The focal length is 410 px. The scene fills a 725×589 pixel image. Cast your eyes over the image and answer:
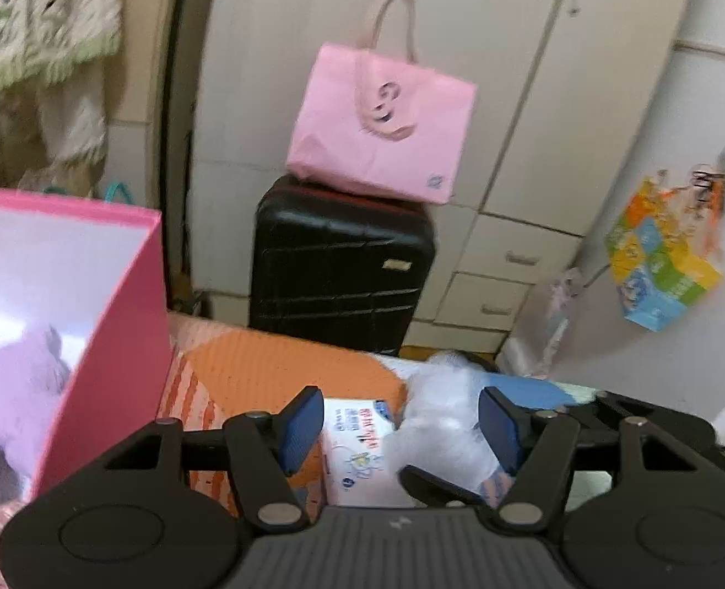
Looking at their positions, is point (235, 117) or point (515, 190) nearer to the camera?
point (235, 117)

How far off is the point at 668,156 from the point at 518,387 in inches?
32.89

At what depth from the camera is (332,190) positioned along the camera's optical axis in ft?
2.629

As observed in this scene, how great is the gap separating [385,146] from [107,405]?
0.687m

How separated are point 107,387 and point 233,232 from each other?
885 millimetres

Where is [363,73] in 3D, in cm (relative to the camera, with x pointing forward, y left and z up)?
(69.8, 0.5, 41.7)

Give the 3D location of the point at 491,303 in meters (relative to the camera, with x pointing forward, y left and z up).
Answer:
(1.172, -0.380, -0.025)

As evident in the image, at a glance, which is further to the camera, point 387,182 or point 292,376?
point 387,182

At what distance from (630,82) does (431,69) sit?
0.509 metres

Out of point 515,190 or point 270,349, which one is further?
point 515,190

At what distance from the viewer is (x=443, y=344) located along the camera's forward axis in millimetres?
1273

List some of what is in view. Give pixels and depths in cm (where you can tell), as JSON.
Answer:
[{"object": "flat white packet", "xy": [357, 444], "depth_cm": 22.0}, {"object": "lilac plush", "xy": [12, 394]}, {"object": "pink box", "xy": [112, 334], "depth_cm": 14.4}]

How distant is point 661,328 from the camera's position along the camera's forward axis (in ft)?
2.182

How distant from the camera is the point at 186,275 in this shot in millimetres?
1097

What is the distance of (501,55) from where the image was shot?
736mm

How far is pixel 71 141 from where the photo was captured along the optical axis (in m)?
0.796

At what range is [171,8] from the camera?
73.9cm

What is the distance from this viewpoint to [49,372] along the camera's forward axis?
7.24 inches
